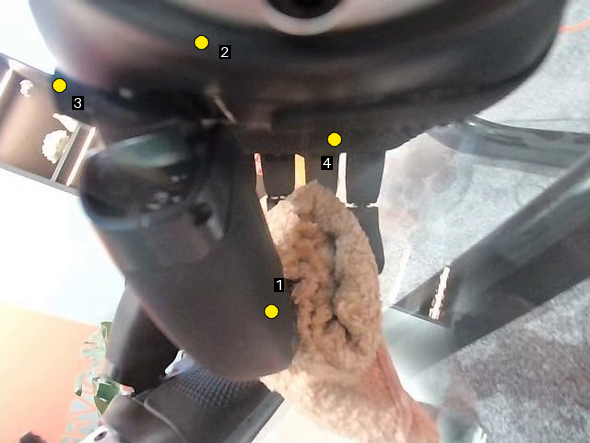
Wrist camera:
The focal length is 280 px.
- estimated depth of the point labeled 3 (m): 0.048
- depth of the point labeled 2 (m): 0.043
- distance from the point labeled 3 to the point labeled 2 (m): 0.027
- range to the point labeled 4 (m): 0.067
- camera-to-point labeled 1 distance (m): 0.072
